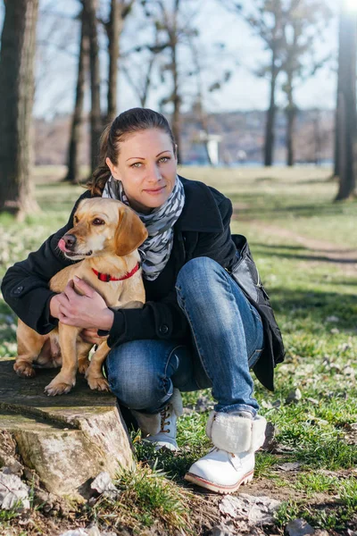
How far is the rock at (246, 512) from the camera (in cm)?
294.7
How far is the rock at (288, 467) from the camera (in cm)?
344.2
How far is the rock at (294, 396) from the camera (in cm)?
454.3
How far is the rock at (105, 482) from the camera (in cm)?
280.1
